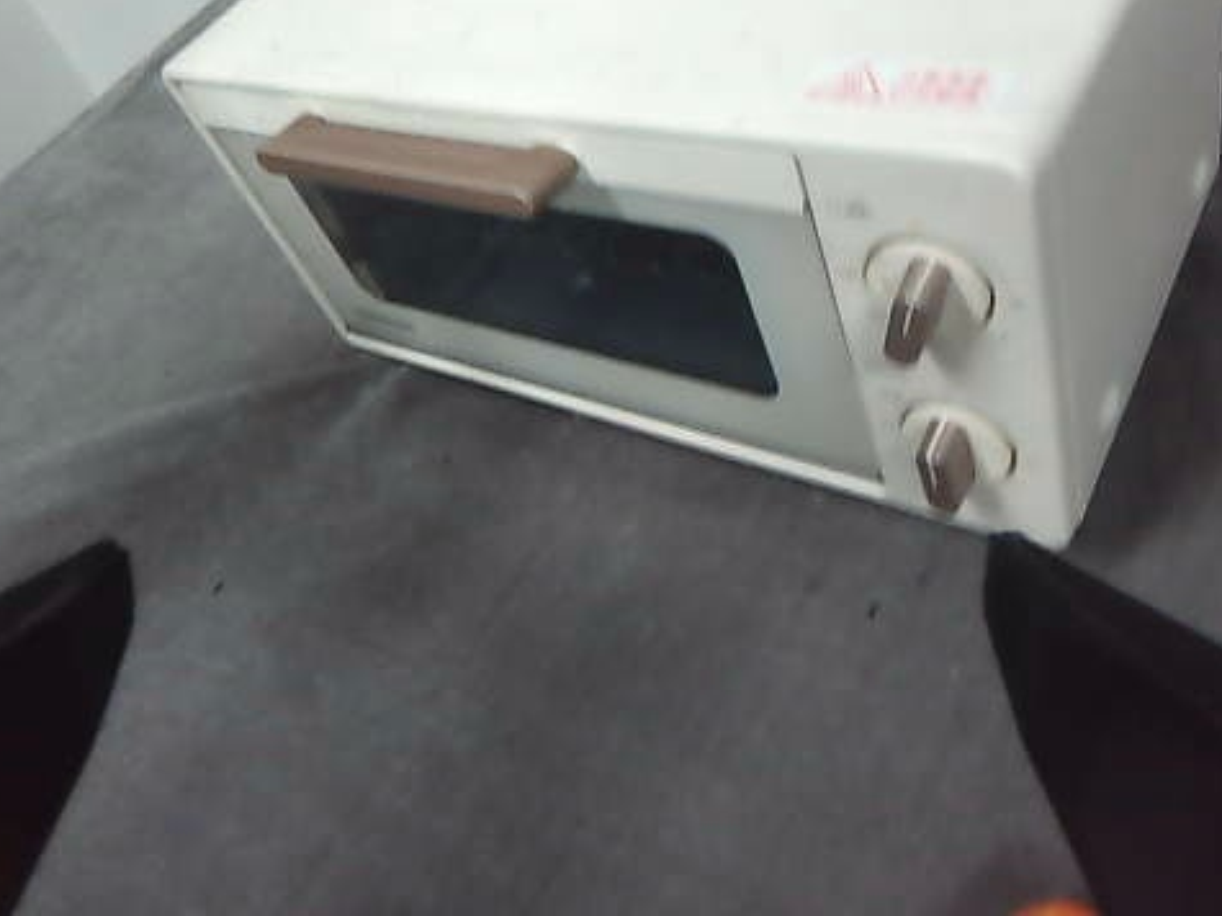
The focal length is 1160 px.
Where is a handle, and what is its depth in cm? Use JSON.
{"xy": [469, 176], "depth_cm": 38.0}
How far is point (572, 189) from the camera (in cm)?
39.1
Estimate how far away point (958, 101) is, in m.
0.306
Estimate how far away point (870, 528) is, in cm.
45.7
